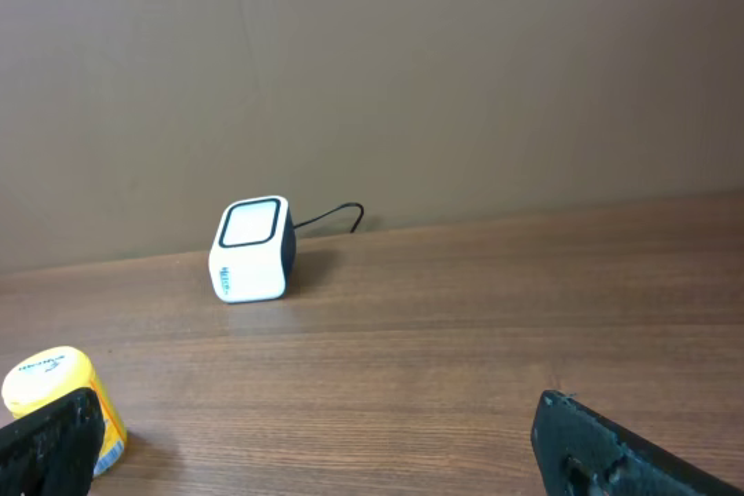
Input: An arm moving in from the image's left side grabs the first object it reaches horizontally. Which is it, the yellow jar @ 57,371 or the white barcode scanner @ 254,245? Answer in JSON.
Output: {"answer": "the yellow jar"}
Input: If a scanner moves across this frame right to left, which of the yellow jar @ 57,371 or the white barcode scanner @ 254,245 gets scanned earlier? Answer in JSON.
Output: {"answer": "the white barcode scanner"}
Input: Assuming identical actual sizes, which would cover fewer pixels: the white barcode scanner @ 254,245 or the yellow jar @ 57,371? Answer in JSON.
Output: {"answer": "the white barcode scanner"}
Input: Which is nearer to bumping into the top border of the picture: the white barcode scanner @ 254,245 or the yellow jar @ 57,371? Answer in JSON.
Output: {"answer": "the white barcode scanner"}
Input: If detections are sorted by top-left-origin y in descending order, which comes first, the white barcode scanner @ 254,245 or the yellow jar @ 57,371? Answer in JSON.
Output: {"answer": "the yellow jar"}
